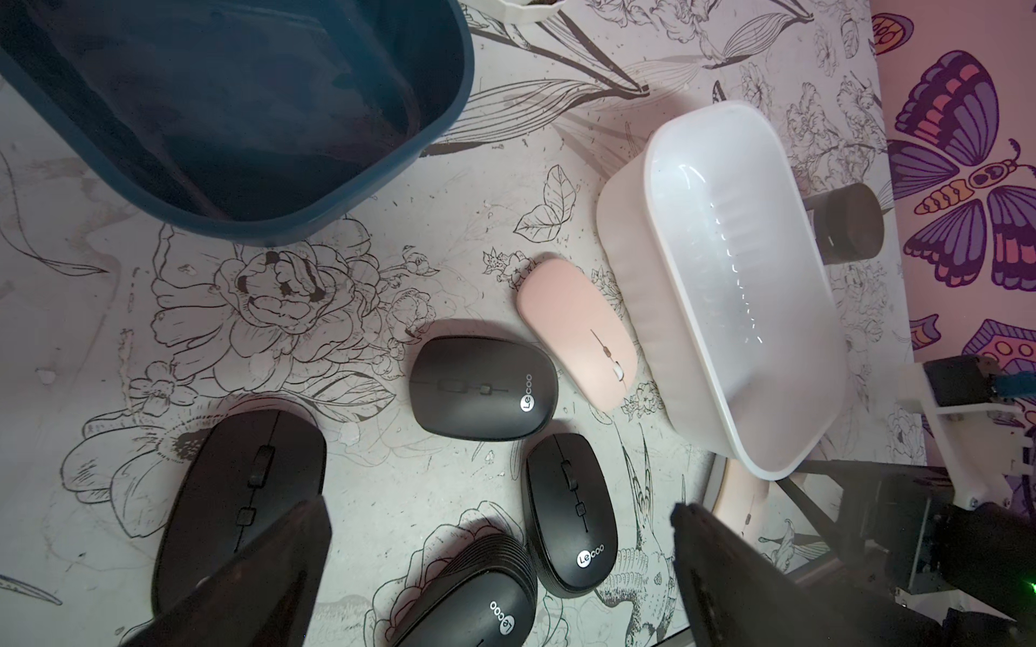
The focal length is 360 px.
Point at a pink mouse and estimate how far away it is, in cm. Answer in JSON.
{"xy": [570, 315], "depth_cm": 24.7}
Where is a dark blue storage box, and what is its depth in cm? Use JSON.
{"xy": [246, 115], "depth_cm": 19.6}
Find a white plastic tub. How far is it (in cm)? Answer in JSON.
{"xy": [703, 225], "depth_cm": 33.5}
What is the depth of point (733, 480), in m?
0.32
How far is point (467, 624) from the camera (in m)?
0.19
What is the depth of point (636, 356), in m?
0.28
